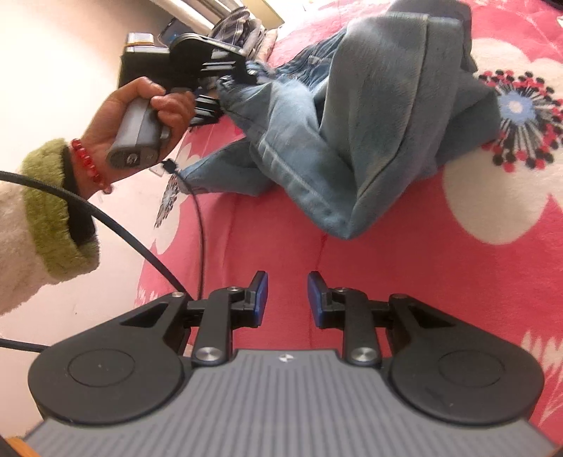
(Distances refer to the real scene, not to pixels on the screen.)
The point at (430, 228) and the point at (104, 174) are 283 millimeters apart.
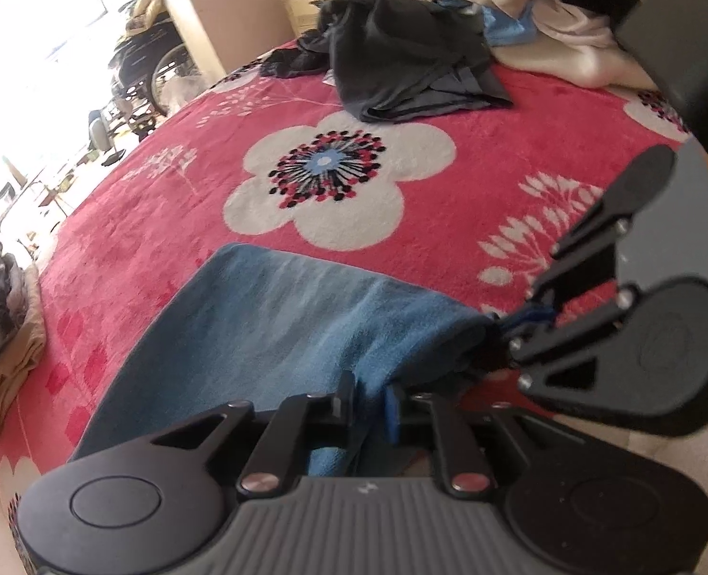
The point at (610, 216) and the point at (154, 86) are 2180 millimeters apart.
